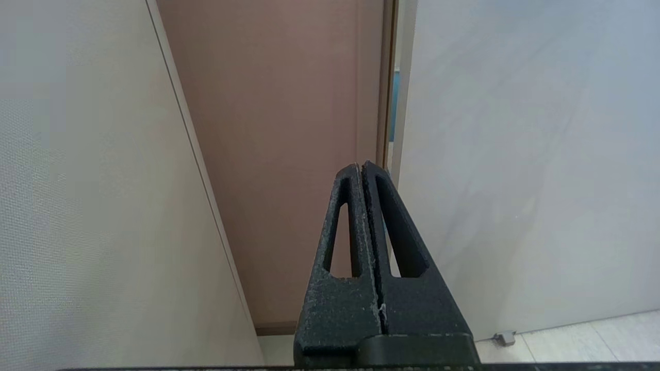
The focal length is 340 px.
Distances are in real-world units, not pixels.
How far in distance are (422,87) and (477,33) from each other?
87 mm

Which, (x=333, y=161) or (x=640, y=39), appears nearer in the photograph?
(x=640, y=39)

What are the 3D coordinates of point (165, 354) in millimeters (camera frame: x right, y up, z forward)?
(-170, -172, 345)

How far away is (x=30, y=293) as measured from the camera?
0.195 metres

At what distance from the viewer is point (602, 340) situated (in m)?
0.763

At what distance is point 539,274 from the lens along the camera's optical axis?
68.1cm

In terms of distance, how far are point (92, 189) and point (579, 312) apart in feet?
3.253

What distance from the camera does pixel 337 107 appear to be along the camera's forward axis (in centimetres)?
55.3

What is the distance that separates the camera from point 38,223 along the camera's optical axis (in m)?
0.204

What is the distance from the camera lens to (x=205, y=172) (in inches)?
19.30

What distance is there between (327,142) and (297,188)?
0.113 metres

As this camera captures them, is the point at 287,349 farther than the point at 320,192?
Yes

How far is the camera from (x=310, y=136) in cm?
57.9

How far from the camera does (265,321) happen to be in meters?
0.871

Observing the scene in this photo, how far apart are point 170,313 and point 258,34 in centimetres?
38.6

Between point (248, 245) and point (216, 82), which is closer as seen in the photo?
point (216, 82)

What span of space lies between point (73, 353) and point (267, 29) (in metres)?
0.434

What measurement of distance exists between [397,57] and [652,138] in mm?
430

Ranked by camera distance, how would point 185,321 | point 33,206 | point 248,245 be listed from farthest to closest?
point 248,245 → point 185,321 → point 33,206

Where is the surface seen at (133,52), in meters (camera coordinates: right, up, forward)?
(-0.190, 0.133, 0.323)

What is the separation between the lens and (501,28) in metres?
0.398

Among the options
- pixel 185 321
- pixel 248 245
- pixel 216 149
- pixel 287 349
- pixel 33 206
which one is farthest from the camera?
pixel 287 349

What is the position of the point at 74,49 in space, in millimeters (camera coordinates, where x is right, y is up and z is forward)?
(-187, 103, 244)
